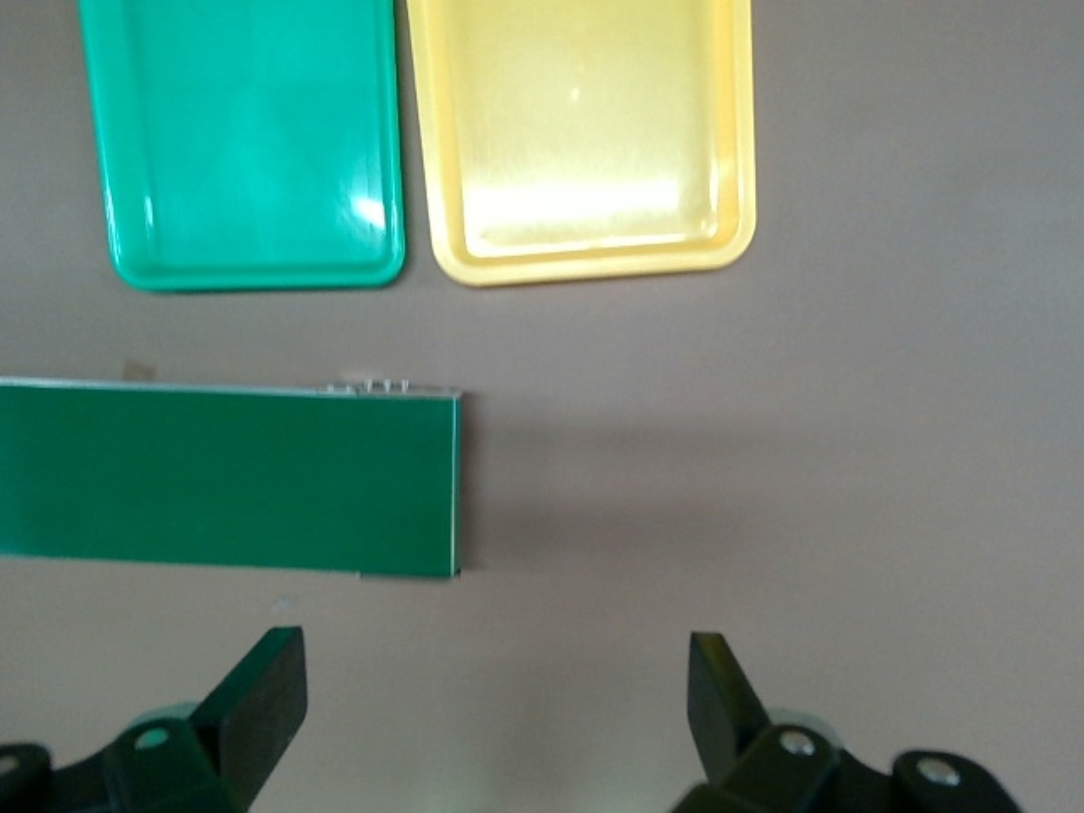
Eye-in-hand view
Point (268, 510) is 69 mm above the tabletop.
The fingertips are 425 mm off the tabletop.
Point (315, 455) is 67 mm above the tabletop.
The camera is 576 mm above the tabletop.
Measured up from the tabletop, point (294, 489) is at 68 mm.
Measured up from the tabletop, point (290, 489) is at 69 mm.
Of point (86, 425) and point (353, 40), point (86, 425) is higher.
